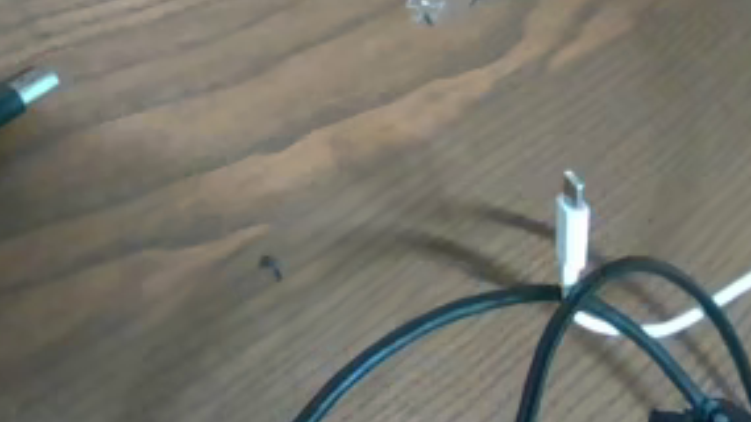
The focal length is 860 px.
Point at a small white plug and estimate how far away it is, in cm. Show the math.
Position in the image: (570, 199)
Endpoints: (573, 172), (573, 283)
Span in pixels = 283 - 172 = 111 px
Actual span ≈ 4.0 cm
Distance = focal length * actual span / span in pixels = 860 * 4.0 / 111 = 31.0 cm
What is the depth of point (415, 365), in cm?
25.5
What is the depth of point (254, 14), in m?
0.292
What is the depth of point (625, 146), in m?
0.328
